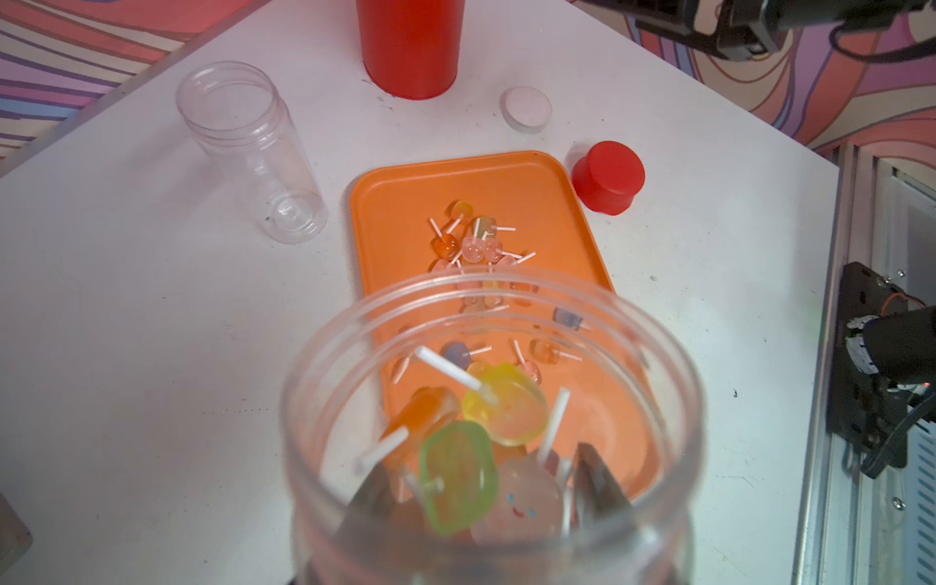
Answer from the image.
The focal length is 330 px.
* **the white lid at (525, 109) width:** 0.06 m
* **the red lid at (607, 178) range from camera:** 0.33 m
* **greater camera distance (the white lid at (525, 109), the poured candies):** The white lid
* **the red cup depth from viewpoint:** 0.32 m
